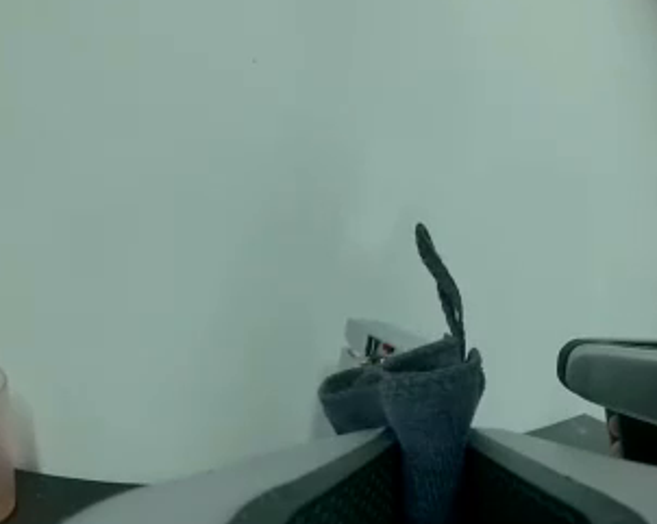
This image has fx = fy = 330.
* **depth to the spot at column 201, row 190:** 26.6 centimeters
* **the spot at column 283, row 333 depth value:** 29.6 centimeters
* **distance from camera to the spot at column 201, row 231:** 26.9 centimeters
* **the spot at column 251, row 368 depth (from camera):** 28.7 centimeters
